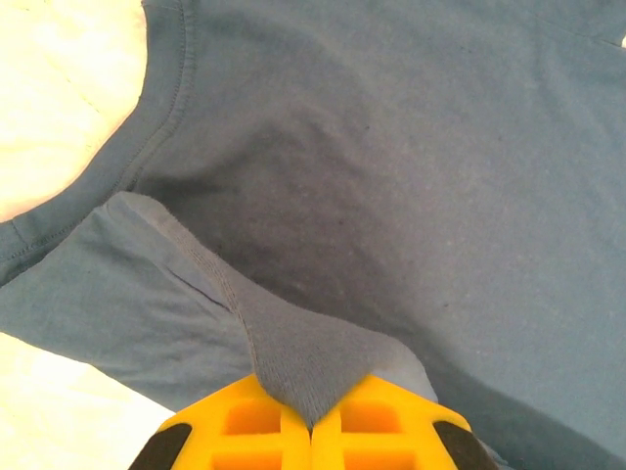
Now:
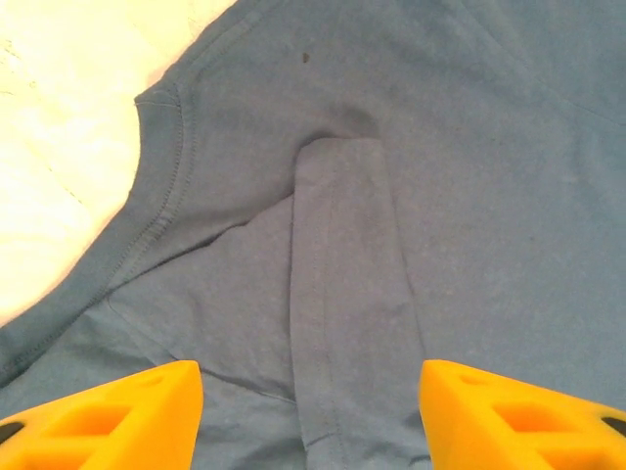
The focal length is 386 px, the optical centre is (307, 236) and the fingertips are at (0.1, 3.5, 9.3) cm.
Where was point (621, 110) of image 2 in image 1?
[574, 20]
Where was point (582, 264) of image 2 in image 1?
[545, 163]
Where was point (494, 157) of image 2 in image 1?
[463, 64]
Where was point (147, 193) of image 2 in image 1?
[155, 96]
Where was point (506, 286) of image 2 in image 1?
[478, 182]
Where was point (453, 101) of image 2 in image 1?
[426, 12]
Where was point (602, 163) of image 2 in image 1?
[559, 70]
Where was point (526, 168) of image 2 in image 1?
[492, 75]
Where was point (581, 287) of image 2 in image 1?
[544, 183]
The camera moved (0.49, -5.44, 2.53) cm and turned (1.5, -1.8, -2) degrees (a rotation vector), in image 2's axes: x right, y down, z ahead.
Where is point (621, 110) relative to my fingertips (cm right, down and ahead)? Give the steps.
Same point in image 1: (574, 20)
Lens distortion: small
Corrected for the turn = (574, 20) rotated by (-1.5, 1.8, 2) degrees = (596, 38)
Parallax in y = 38 - 110 = -72 px
Pixels from centre = 38 - 236 = -198 px
Depth = (focal length * move down - pixels from centre * move ahead) / parallax = (386 * (-5.44) - (-198) * 2.53) / (-72) = (-2099.84 - (-500.94)) / (-72) = -1598.9 / (-72) = 22.2 cm
Right of the camera: about 18.3 cm
Down from the camera: about -7.4 cm
Offset = (right, down, depth) - fingertips = (18.3, -7.4, 22.2) - (0.1, 3.5, 9.3) = (18.2, -10.9, 12.9) cm
Would closing now pinch that exact spot? no
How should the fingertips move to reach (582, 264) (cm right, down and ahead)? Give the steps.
Same point in image 1: (545, 163)
Lens distortion: small
Corrected for the turn = (545, 163) rotated by (-1.5, 1.8, 2) degrees = (563, 181)
Parallax in y = 181 - 264 = -83 px
Pixels from centre = 181 - 236 = -55 px
Depth = (focal length * move down - pixels from centre * move ahead) / parallax = (386 * (-5.44) - (-55) * 2.53) / (-83) = (-2099.84 - (-139.15)) / (-83) = -1960.69 / (-83) = 23.6 cm
Right of the camera: about 17.1 cm
Down from the camera: about 1.8 cm
Offset = (right, down, depth) - fingertips = (17.1, 1.8, 23.6) - (0.1, 3.5, 9.3) = (17.0, -1.7, 14.3) cm
Would closing now pinch that exact spot? no
